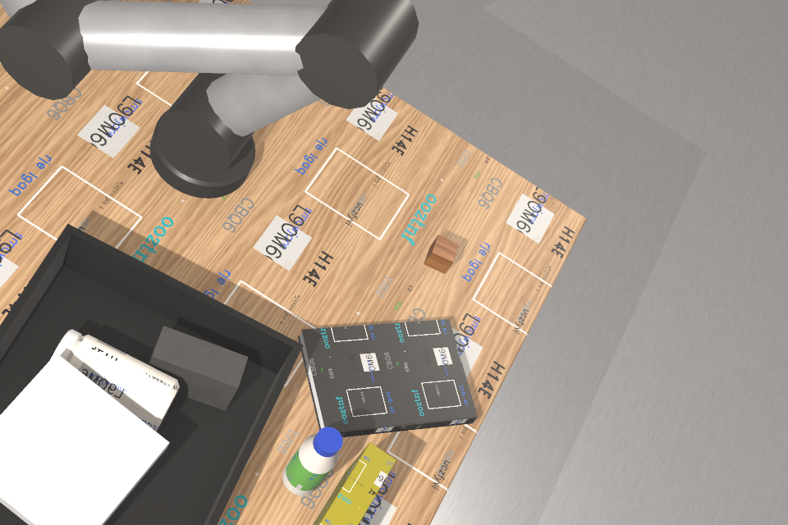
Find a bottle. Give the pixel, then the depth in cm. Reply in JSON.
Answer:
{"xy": [313, 461], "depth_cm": 143.8}

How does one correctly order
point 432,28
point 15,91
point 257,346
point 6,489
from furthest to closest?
point 432,28 > point 15,91 > point 257,346 > point 6,489

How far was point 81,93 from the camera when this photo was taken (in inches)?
66.26

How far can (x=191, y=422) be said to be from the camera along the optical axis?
1503mm

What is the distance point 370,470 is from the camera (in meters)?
1.45

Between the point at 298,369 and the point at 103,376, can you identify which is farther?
the point at 298,369

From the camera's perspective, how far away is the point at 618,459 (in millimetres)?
2605

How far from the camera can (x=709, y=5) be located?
11.198 ft

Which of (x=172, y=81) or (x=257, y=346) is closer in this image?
(x=257, y=346)

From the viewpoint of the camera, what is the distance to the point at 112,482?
4.467 ft

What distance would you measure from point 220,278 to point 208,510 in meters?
0.30

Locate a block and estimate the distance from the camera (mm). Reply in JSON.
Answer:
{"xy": [442, 254], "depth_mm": 1709}

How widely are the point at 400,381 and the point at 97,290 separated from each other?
37.6 cm

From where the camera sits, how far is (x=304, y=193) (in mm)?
1723

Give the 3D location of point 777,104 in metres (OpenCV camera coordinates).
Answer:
(0.959, -0.395, 3.307)

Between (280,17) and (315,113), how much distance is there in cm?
39.4

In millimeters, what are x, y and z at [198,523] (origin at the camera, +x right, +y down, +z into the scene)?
(-214, 286, 1445)

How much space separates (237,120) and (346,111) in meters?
0.29

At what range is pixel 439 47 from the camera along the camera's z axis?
9.872 ft
